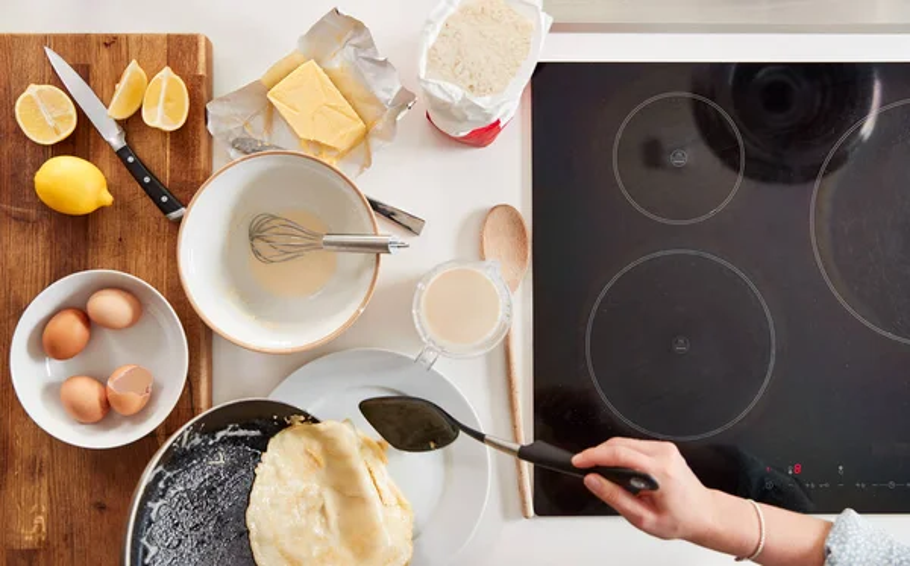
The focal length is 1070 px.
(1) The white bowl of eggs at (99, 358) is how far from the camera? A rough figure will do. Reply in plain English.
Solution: It's roughly 1154 mm from the lens.
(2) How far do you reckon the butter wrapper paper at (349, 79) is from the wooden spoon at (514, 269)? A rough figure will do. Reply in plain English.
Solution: I'd say 274 mm.
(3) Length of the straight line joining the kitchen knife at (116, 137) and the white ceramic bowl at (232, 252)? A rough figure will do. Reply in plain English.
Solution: The distance is about 178 mm.
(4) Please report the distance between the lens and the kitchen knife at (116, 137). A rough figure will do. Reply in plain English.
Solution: The kitchen knife at (116, 137) sits about 1155 mm away.
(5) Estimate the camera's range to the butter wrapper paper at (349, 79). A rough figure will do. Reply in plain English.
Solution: It's 1164 mm away.
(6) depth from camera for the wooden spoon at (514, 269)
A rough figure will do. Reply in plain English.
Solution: 1186 mm, roughly.
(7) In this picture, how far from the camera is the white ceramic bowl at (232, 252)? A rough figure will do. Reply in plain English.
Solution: Roughly 1146 mm from the viewpoint.
